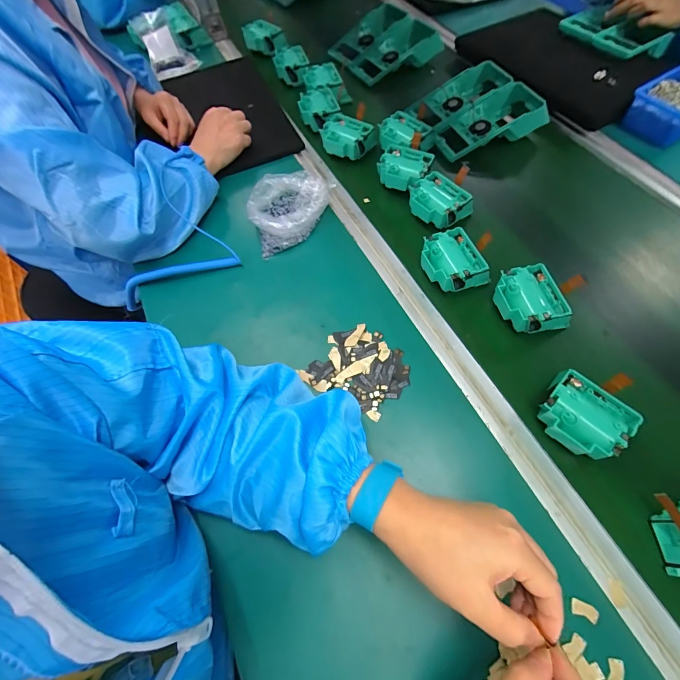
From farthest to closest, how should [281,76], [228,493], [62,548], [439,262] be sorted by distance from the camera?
[281,76], [439,262], [228,493], [62,548]

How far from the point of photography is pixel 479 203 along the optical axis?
1.923 feet

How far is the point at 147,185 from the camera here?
451mm

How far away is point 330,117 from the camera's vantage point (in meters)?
0.589

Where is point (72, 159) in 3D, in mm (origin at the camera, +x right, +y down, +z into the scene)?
(-299, -201, 382)

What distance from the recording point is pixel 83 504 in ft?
0.701

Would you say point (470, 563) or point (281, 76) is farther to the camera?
point (281, 76)

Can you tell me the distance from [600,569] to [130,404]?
411 mm

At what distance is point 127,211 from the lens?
0.419 meters

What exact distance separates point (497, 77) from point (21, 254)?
0.891 m

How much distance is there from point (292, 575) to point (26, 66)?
0.575 meters

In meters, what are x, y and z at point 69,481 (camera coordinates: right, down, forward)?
(-0.164, 0.085, 0.208)

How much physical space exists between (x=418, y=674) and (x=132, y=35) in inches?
46.76

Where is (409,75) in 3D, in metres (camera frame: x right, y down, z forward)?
(0.147, -0.564, 0.732)

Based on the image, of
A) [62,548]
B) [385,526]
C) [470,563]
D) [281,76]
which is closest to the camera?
[62,548]

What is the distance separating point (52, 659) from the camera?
0.148 m

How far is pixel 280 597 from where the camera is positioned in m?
0.310

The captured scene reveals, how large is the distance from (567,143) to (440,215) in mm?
305

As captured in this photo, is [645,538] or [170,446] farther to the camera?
[645,538]

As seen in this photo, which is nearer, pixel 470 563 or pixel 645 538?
pixel 470 563

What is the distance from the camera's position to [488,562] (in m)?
0.229

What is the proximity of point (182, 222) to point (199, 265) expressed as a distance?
0.066m

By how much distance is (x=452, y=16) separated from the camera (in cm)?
91.0
